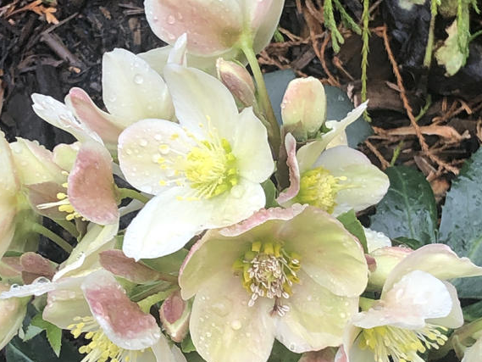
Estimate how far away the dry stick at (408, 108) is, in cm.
54.3
